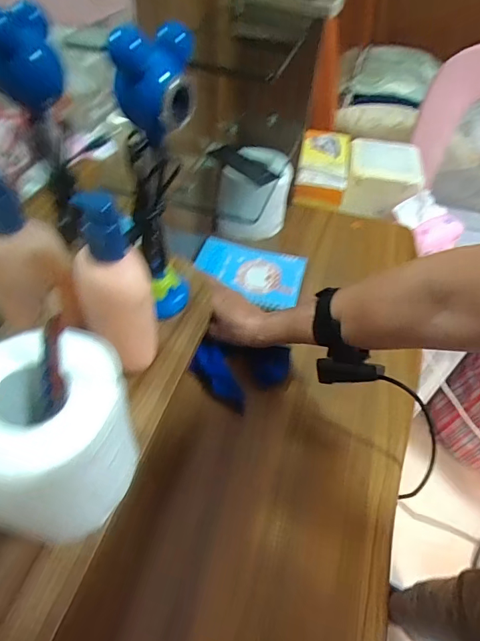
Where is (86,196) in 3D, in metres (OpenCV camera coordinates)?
(-0.101, -0.082, 0.268)

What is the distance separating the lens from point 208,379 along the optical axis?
524 mm

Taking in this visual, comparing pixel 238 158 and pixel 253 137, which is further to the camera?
pixel 253 137

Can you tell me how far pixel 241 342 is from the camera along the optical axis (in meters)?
0.522

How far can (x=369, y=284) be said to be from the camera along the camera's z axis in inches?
15.63

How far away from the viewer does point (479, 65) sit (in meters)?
0.823

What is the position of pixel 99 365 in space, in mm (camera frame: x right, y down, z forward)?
(-89, 29, 259)

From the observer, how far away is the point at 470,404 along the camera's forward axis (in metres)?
1.089

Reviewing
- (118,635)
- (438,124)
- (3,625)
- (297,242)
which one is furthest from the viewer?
(438,124)

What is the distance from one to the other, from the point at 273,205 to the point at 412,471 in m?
0.839

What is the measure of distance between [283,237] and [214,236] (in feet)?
0.406

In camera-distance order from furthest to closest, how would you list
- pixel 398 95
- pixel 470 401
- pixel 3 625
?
pixel 398 95, pixel 470 401, pixel 3 625

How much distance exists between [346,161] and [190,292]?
1.898 feet

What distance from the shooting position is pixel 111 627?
0.445 m

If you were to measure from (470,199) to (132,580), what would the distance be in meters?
1.152

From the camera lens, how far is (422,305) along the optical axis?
0.354 m

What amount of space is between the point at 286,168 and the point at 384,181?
27.7cm

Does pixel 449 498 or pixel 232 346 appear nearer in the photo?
pixel 232 346

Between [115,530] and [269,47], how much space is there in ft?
2.126

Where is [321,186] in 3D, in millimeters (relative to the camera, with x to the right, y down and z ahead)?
(160, -263, 799)

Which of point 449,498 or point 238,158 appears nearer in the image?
point 238,158

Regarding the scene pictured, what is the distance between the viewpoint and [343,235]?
0.750m

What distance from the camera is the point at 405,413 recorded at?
50.2 cm
